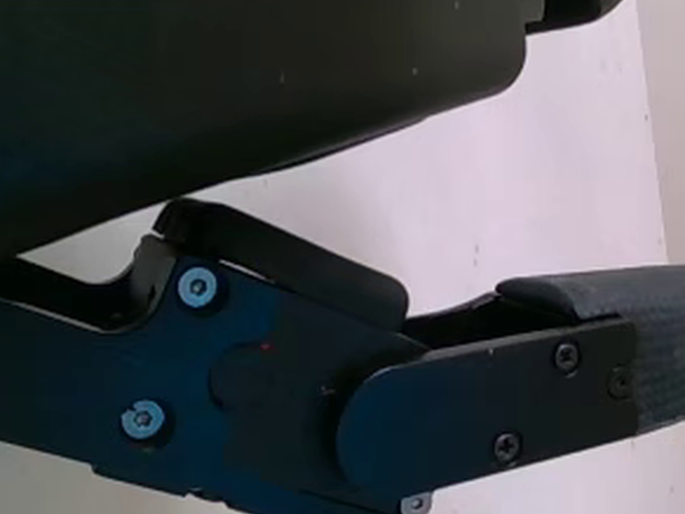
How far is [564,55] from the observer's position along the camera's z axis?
0.333 m

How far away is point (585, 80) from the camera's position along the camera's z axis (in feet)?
1.146

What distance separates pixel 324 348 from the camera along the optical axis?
0.270 feet

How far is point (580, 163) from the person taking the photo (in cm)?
34.2

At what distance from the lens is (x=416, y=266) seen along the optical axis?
0.234 metres

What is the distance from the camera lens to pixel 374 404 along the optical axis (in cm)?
8.2

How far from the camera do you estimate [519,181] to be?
291 mm

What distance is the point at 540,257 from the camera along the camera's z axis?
30.3 centimetres

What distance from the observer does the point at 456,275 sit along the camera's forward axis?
25.3cm
